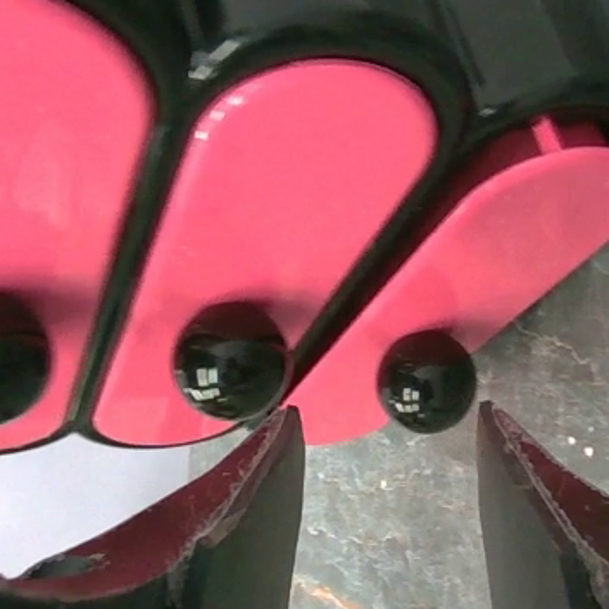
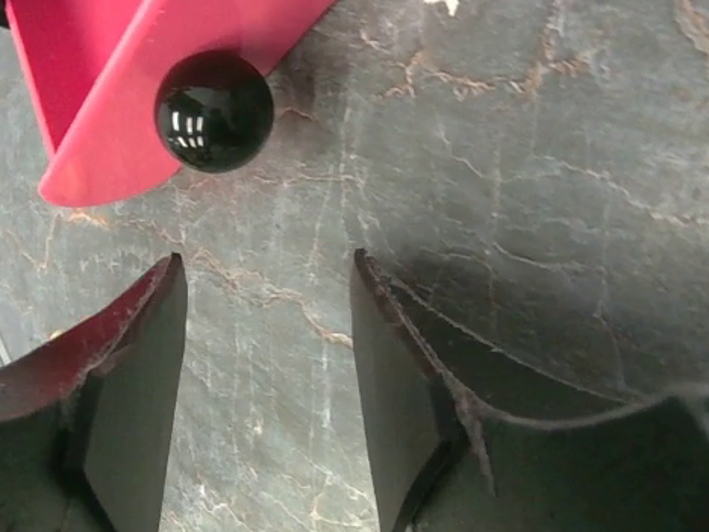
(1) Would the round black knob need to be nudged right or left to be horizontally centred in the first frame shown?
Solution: Left
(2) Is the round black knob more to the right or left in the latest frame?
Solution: Left
